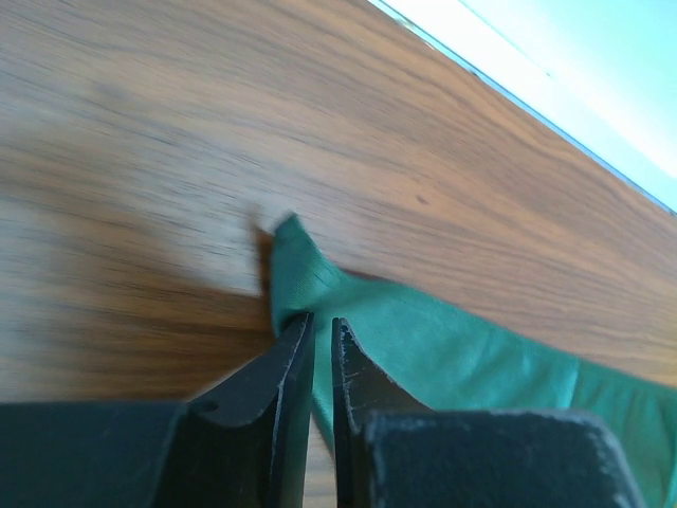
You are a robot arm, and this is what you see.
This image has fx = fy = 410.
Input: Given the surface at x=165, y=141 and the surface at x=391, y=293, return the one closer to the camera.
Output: the surface at x=165, y=141
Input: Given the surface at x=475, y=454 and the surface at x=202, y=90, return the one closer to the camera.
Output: the surface at x=475, y=454
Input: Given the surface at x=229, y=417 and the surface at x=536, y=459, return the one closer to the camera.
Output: the surface at x=536, y=459
